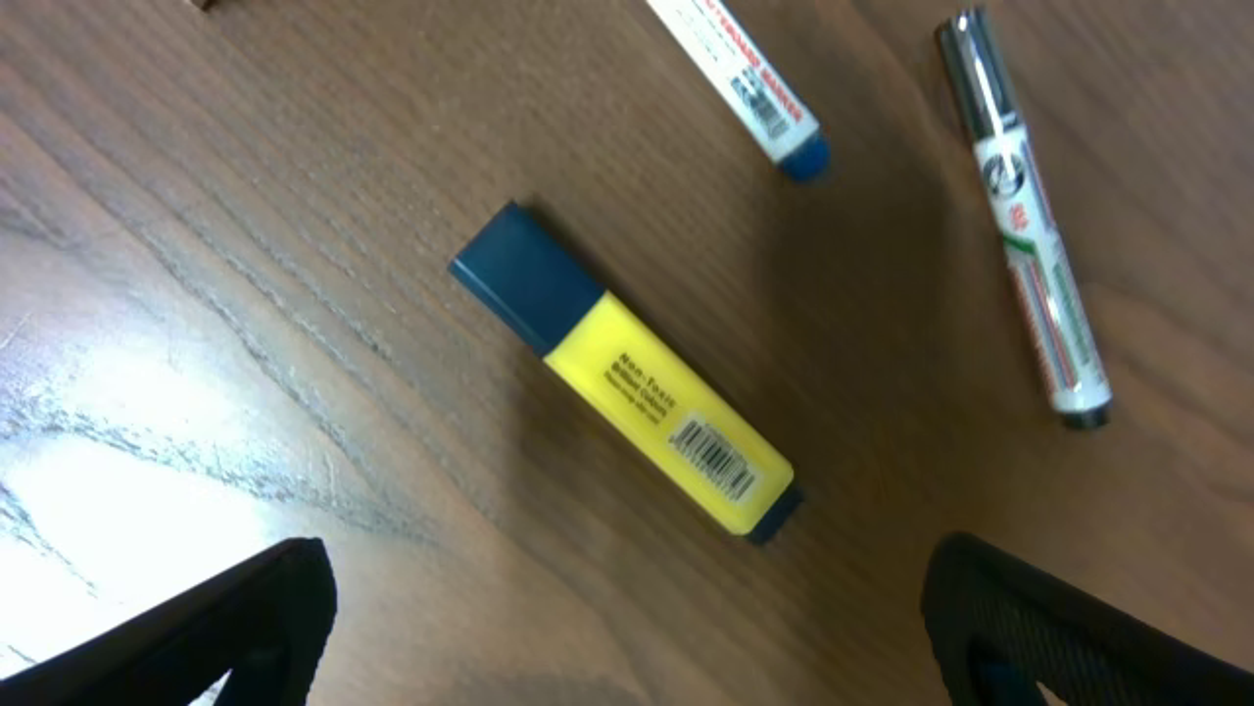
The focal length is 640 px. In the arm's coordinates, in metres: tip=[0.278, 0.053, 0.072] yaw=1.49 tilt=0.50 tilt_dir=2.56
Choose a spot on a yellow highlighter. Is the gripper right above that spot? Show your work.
Yellow highlighter: at (520, 273)
Where the gripper would land: (545, 476)
Gap right in the picture: about -0.009 m
Gap up in the picture: about 0.053 m
Picture right, in the arm's axes = (cos(yaw), sin(yaw)) = (cos(1.49), sin(1.49)) = (0.081, 0.997)
Picture up, in the arm's axes = (-sin(yaw), cos(yaw)) = (-0.997, 0.081)
Move = gap right * picture right + gap up * picture up = -0.009 * (0.081, 0.997) + 0.053 * (-0.997, 0.081) = (-0.054, -0.005) m
Goal = tip + move = (0.278, 0.053) + (-0.054, -0.005) = (0.224, 0.048) m
Length of the move = sqrt((-0.054)^2 + (-0.005)^2) = 0.054 m
Lined up (within 0.02 m)? 0.054 >= 0.02, so no
